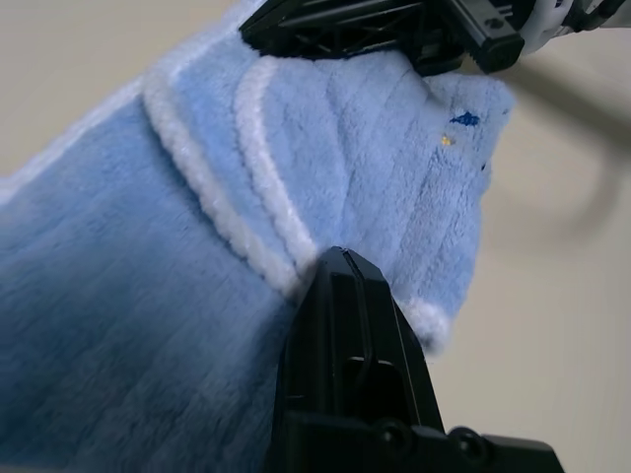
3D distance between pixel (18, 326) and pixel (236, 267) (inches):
2.3
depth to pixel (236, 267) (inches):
4.7
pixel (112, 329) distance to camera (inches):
4.1
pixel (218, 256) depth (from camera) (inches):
4.7
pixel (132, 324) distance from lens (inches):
4.2
